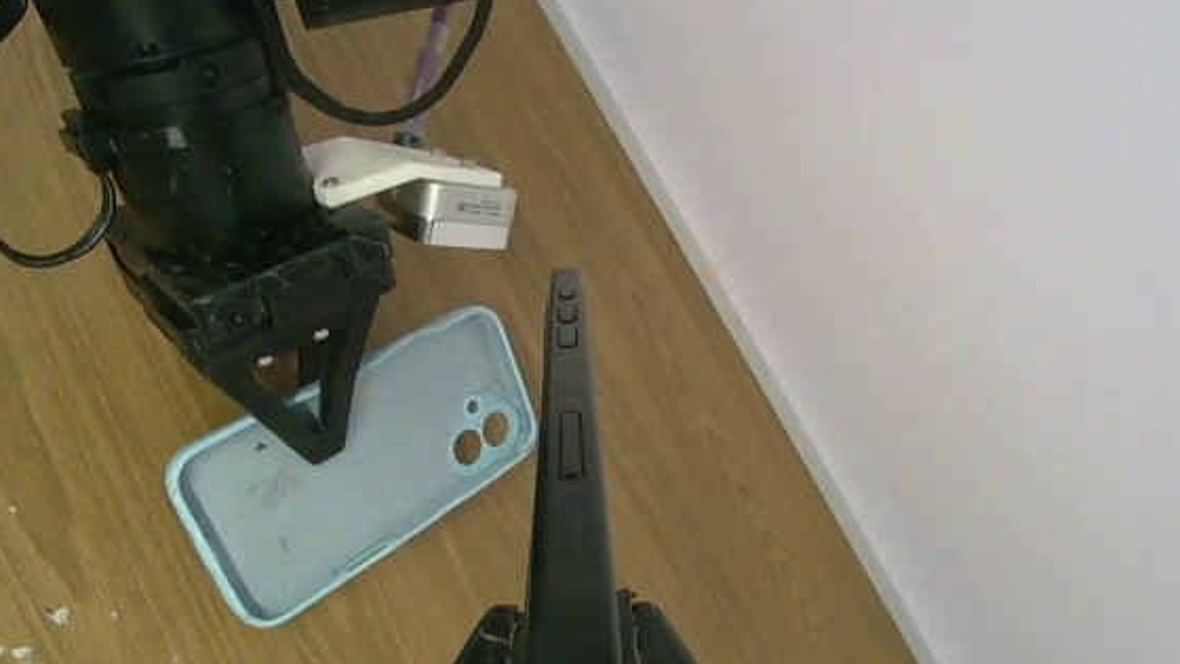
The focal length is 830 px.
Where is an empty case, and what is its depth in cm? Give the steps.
Location: (344, 479)
Edges: (198, 552), (523, 390)
Span in pixels = sqrt((523 - 198)^2 + (552 - 390)^2) = 363 px
Actual span ≈ 16.0 cm
Distance = focal length * actual span / span in pixels = 830 * 16.0 / 363 = 36.6 cm
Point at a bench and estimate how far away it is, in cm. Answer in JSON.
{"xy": [81, 574], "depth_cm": 28.9}
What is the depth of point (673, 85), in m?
0.517
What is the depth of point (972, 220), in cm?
42.0
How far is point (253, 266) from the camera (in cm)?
24.1
